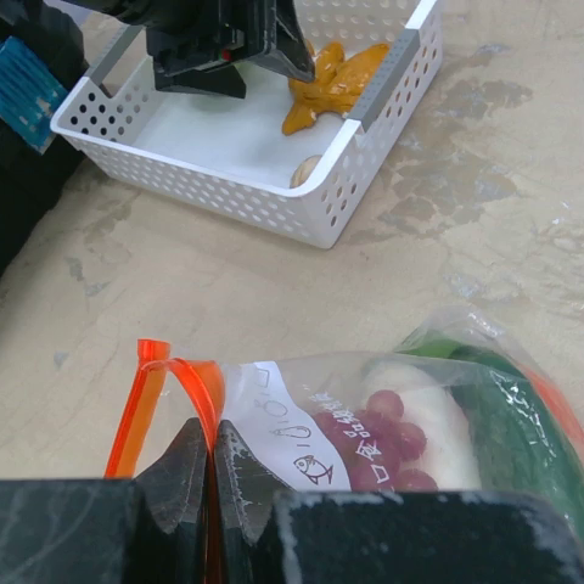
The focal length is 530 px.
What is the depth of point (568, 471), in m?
0.23
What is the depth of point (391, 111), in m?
0.38
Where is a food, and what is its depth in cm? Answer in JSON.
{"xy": [332, 91], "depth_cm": 43.9}
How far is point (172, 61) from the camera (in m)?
0.37
